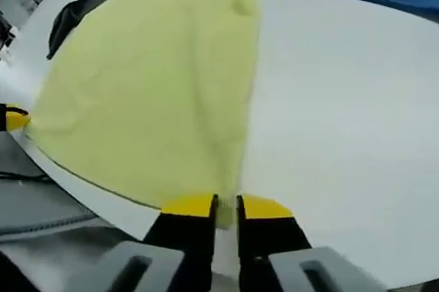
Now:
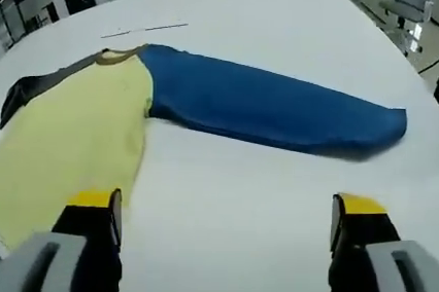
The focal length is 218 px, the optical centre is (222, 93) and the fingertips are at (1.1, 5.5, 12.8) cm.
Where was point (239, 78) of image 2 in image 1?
out of view
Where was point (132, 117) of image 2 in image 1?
out of view
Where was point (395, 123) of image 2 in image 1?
out of view
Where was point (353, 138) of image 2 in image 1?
out of view
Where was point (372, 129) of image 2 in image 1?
out of view
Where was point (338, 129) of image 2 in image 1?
[432, 0]
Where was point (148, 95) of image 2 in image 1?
out of view
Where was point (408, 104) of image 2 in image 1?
out of view
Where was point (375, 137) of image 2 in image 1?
out of view
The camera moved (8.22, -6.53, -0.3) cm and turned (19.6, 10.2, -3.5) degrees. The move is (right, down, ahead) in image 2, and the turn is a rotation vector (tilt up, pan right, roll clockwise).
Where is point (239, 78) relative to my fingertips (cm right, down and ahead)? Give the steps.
Same point in image 1: out of view, so can't triangulate
Estimated depth ≈ 28.7 cm
Right of the camera = (x - centre x) × depth / focal length = (239 - 222) × 28.7 / 218 = 2.2 cm
Down from the camera = (y - centre y) × depth / focal length = (78 - 93) × 28.7 / 218 = -2.0 cm
Offset = (right, down, depth) - fingertips = (2.2, -2.0, 28.7) - (1.1, 5.5, 12.8) = (1.1, -7.5, 15.9) cm
Between the fingers? no
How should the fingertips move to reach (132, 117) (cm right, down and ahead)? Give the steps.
Same point in image 1: out of view, so can't triangulate
Estimated depth ≈ 24.2 cm
Right of the camera ≈ -10.6 cm
Down from the camera ≈ 2.9 cm
Offset = (right, down, depth) - fingertips = (-10.6, 2.9, 24.2) - (1.1, 5.5, 12.8) = (-11.7, -2.6, 11.4) cm
Between the fingers? no
